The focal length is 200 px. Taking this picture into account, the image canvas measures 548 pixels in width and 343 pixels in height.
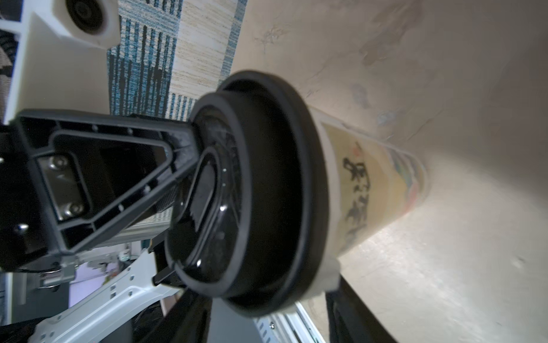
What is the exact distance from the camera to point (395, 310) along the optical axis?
197 mm

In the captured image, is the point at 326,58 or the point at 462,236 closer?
the point at 462,236

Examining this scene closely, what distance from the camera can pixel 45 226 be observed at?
0.314 feet

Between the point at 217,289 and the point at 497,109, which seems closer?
the point at 217,289

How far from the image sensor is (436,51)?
0.175m

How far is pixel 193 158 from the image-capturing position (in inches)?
3.66

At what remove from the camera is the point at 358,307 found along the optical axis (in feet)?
0.235

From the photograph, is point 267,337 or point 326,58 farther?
point 267,337

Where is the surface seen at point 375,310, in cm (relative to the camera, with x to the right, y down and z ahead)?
(10.4, 13.4, 21.1)

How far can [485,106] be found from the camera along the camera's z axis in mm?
153

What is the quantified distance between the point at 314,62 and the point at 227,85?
23.3 cm

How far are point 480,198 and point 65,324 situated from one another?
50.6 centimetres

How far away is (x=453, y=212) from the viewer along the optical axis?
0.544ft

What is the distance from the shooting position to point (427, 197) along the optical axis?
0.179 metres

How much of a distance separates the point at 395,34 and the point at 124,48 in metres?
0.479

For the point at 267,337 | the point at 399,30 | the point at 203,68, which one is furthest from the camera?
the point at 203,68

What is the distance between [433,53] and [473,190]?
0.365 feet

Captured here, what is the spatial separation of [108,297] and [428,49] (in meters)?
0.473

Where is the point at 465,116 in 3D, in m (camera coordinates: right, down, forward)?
(0.151, -0.040, 0.161)

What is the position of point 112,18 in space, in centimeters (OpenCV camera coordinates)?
(-10.2, -8.9, 12.2)

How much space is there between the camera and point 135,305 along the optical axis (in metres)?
0.284

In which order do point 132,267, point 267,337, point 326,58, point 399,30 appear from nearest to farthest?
point 399,30
point 326,58
point 132,267
point 267,337
